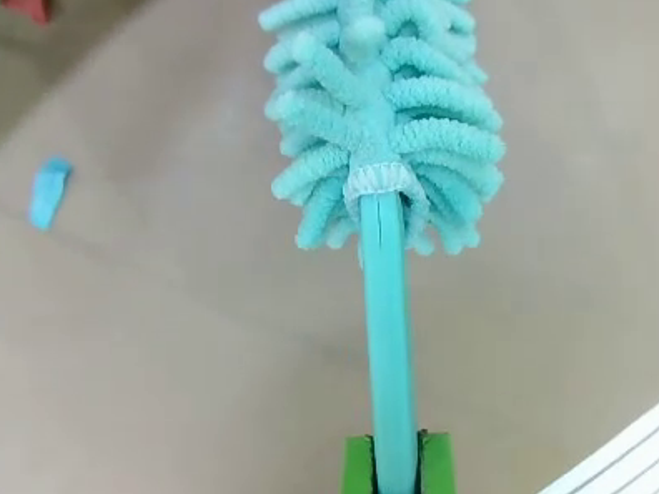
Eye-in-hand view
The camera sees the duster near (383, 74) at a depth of 0.131 meters.
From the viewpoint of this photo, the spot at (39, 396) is 0.386 meters away.
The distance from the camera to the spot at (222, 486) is 0.381 meters.
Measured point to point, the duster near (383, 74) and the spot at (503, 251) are 0.246 meters apart.
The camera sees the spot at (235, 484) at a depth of 0.380 meters.
